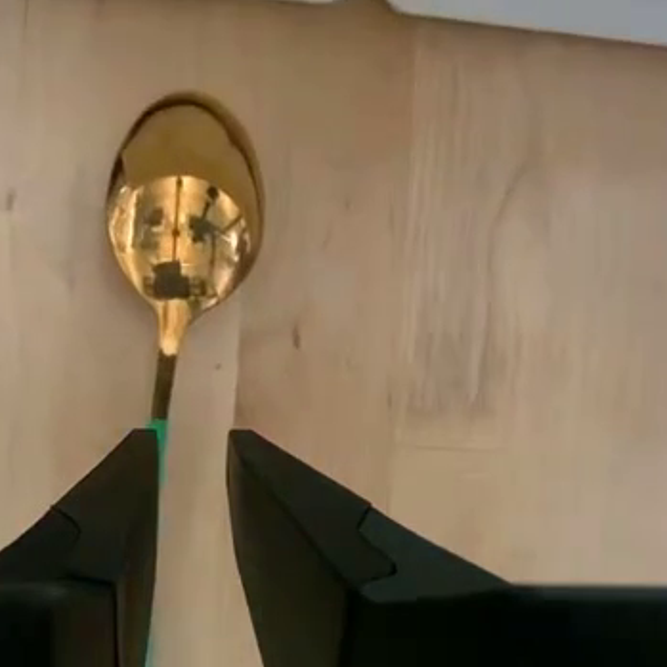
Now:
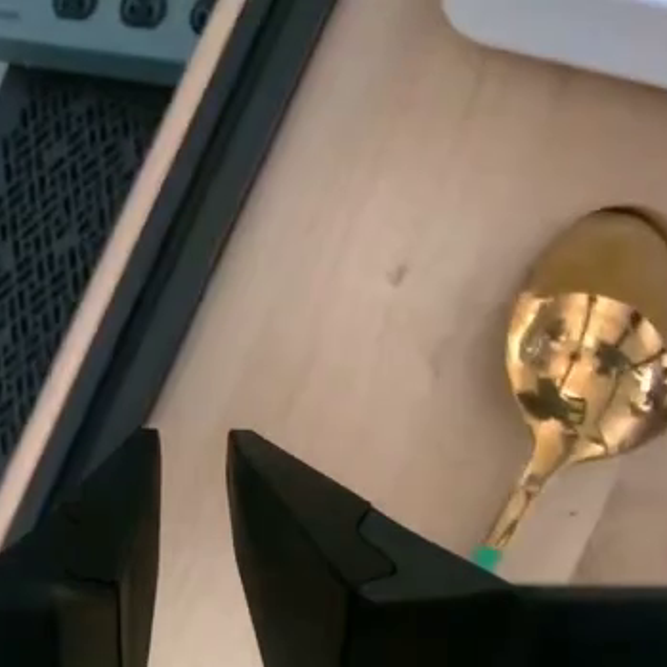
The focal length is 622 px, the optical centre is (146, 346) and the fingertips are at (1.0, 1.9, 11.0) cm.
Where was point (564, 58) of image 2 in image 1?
out of view
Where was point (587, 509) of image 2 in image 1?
[227, 360]
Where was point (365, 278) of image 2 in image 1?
out of view
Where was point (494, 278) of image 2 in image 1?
[91, 181]
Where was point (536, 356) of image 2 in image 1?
[142, 241]
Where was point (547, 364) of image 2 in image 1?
[156, 244]
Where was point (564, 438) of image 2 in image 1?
[190, 307]
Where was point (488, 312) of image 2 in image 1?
[96, 213]
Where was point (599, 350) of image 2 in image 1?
[191, 223]
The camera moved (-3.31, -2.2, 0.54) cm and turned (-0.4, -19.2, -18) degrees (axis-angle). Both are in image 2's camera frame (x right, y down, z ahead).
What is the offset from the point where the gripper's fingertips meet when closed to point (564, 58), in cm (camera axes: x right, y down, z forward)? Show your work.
Same point in image 1: out of view, so can't triangulate
Depth ≈ 14.1 cm
Right of the camera = (x − centre x) × depth ÷ focal length = (564 − 146) × 14.1 ÷ 622 = 9.5 cm
Down from the camera = (y − centre y) × depth ÷ focal length = (58 − 346) × 14.1 ÷ 622 = -6.5 cm
From the fingertips = (right, down, depth) − fingertips = (9.5, -6.5, 14.1) − (1.0, 1.9, 11.0) = (8.5, -8.4, 3.1) cm
Would the fingertips close on that exact spot? no
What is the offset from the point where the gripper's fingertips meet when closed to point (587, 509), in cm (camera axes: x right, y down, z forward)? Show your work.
Same point in image 1: (227, 360)
Lens distortion: small
With the camera's turn undone = (227, 360) rotated by (0.4, 19.2, 18) degrees = (445, 419)
Shift in x = 445 − 587 = -142 px
Pixels from centre = 445 − 146 = 299 px
Depth = (focal length × move right − pixels from centre × move ahead) ÷ shift = (622 × (-3.31) − 299 × 0.54) ÷ (-142) = (-2058.82 − 161.46) ÷ (-142) = -2220.28 ÷ (-142) = 15.6 cm
Right of the camera = (x − centre x) × depth ÷ focal length = (587 − 146) × 15.6 ÷ 622 = 11.1 cm
Down from the camera = (y − centre y) × depth ÷ focal length = (509 − 346) × 15.6 ÷ 622 = 4.1 cm
From the fingertips = (right, down, depth) − fingertips = (11.1, 4.1, 15.6) − (1.0, 1.9, 11.0) = (10.1, 2.2, 4.6) cm
Would the fingertips close on that exact spot? no
